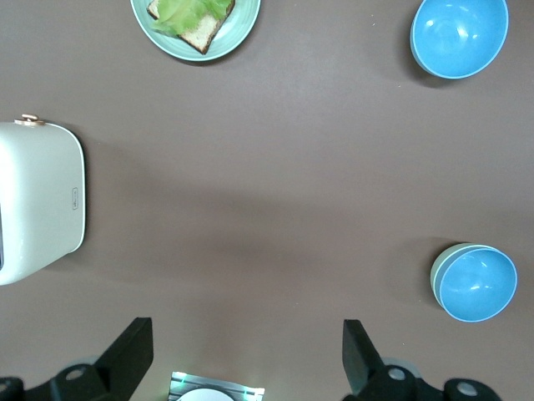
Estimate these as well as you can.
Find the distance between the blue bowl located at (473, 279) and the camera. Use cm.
Looks like 60.1 cm.
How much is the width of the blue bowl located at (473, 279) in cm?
Maybe 14.0 cm.
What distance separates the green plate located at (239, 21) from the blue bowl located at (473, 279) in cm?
roughly 61.4 cm
